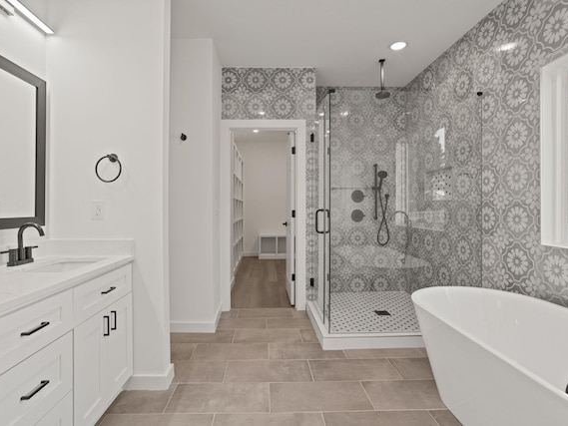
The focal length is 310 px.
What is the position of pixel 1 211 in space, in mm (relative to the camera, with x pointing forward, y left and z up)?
(1658, 1529, 10)

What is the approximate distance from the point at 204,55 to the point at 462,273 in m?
3.03

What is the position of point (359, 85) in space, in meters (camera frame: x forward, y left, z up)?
(3.90, -0.94, 1.58)

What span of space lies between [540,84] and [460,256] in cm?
141

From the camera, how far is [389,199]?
3.04 meters

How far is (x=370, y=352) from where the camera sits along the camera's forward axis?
99.5 inches

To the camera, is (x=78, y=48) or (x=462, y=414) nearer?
(x=462, y=414)

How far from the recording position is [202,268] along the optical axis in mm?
2908

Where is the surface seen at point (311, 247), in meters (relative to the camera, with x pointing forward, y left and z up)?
(3.57, -0.32, -0.40)

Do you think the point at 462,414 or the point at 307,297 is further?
the point at 307,297

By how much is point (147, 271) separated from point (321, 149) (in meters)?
1.96

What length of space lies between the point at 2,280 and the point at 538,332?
269 centimetres

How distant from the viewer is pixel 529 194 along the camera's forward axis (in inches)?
84.8

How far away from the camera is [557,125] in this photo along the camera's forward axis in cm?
203

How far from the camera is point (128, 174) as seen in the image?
195 centimetres

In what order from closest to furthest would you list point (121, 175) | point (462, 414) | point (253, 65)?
1. point (462, 414)
2. point (121, 175)
3. point (253, 65)

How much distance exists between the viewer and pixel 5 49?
1.70 meters

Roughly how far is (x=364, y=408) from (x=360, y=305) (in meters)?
1.46

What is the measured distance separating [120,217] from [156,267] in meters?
0.39

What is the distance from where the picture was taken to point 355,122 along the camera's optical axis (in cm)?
299

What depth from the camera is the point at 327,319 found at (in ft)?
8.92

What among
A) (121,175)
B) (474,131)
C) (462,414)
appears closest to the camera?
(462,414)

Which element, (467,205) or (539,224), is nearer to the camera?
(539,224)
